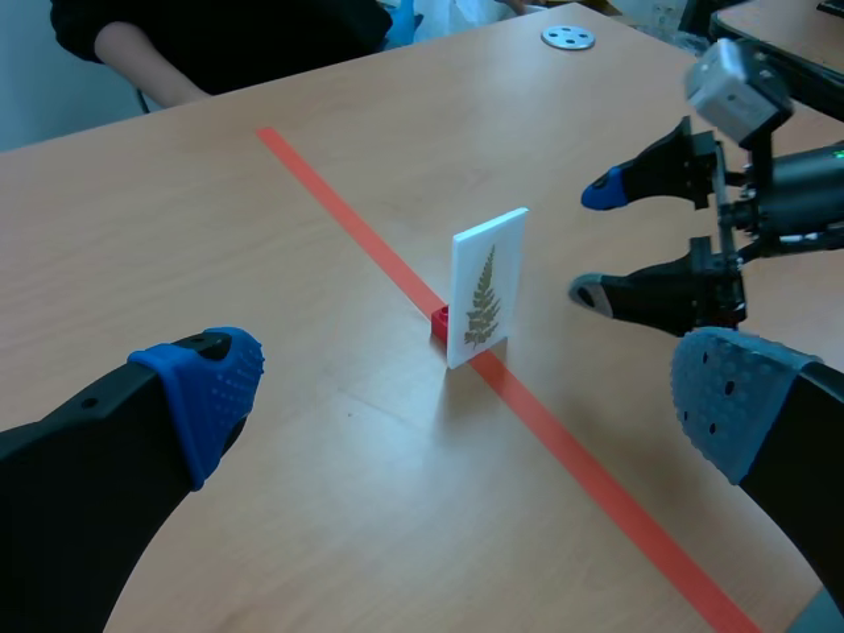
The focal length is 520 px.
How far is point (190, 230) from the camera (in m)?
0.444
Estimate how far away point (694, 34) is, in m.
1.944
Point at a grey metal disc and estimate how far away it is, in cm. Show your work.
Pixel: (570, 38)
Opposite edges: (542, 37), (594, 37)
Span in the image = 594 − 542 = 52 px
True span ≈ 7.5 cm
Distance from the camera = focal length × true span ÷ span in the image = 520 × 7.5 ÷ 52 = 75.0 cm
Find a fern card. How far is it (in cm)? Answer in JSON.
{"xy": [488, 249], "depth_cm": 30.3}
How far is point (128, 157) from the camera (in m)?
0.507
